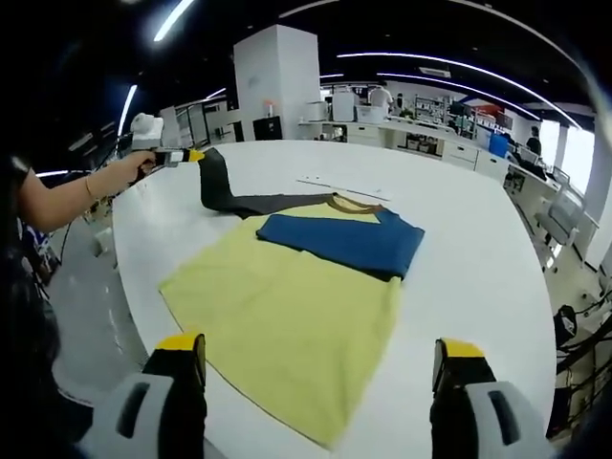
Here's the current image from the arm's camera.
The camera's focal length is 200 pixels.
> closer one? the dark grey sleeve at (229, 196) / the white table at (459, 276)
The white table.
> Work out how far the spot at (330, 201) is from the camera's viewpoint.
Roughly 47.0 centimeters.
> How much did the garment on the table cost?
Can't tell from the photo.
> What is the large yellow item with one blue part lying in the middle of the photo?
It is a long-sleeved top laid out flat.
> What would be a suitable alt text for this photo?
A colour-block top lies on a white table in a workspace while a hand-held gripper lifts one of its sleeves.
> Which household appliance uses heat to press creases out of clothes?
An iron.
